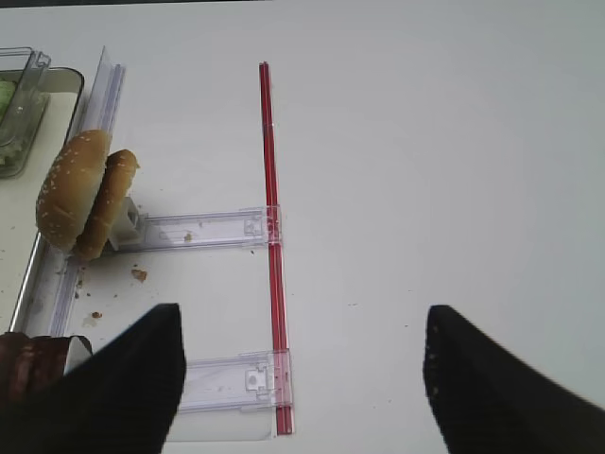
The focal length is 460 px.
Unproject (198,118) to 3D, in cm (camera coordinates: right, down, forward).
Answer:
(-11.2, -9.8, 48.4)

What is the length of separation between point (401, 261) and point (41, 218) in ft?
0.89

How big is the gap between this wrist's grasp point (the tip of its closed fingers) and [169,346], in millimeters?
33

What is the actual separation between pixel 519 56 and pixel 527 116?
102 millimetres

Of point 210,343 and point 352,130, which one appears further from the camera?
point 352,130

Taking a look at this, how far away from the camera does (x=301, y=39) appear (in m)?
0.57

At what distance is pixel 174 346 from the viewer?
0.364 feet

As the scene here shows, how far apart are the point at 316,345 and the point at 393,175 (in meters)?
0.18

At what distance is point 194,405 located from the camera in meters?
0.32

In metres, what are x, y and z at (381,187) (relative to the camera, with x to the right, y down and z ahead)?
(0.072, -0.024, 0.435)

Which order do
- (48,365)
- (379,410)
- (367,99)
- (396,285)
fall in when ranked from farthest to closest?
(367,99) > (396,285) > (379,410) > (48,365)

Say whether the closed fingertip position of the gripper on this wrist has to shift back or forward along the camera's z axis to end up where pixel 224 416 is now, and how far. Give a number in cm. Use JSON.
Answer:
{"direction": "forward", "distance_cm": 19.5}

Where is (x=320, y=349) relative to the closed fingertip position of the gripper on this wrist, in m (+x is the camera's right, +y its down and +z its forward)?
(0.012, 0.068, 0.223)

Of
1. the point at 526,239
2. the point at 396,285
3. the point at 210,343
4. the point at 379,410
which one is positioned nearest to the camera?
the point at 379,410

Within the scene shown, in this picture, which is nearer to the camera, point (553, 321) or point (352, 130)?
point (553, 321)

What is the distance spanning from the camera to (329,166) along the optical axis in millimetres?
449

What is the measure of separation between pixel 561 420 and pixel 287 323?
11.59 inches

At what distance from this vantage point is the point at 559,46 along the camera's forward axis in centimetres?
55.7

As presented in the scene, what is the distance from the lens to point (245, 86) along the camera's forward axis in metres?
0.52

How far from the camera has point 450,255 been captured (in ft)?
1.29

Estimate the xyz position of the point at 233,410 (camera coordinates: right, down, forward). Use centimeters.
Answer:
(-4.9, 13.4, 31.7)

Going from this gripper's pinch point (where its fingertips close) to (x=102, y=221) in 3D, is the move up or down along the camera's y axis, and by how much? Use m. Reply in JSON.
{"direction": "up", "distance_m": 0.027}

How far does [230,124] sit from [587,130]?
36.8 cm

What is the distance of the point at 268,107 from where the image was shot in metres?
0.50

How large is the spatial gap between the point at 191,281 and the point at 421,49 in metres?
0.39

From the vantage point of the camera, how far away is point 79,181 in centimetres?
30.2
